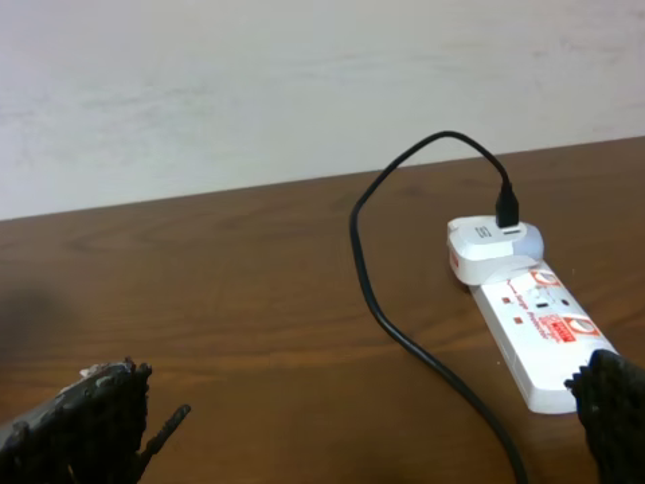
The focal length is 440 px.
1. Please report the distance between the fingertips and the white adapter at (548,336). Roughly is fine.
About 0.24 m.
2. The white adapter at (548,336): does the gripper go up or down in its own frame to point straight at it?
Down.
